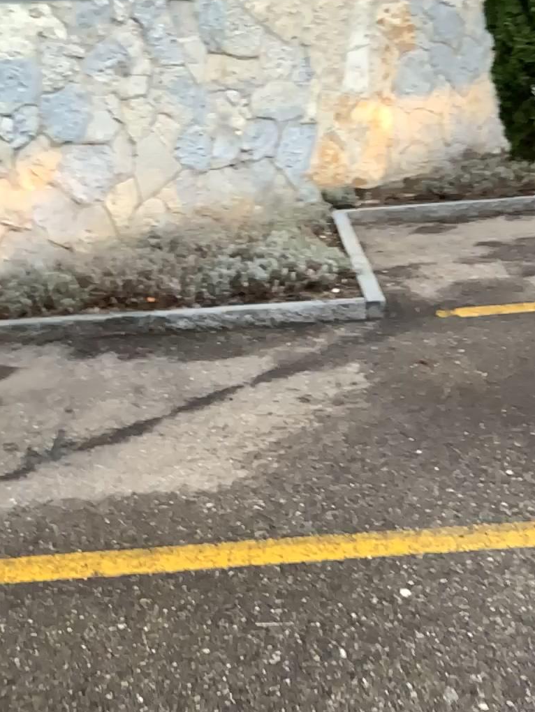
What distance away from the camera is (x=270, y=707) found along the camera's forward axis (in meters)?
2.27

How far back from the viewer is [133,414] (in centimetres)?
406

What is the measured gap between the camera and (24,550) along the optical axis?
305 centimetres

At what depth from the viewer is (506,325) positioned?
191 inches

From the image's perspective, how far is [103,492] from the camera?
3.39 m

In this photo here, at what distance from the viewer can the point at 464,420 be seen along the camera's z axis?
3788mm

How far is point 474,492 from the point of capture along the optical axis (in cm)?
322

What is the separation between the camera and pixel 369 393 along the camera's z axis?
411 cm

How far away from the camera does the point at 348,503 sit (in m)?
3.22
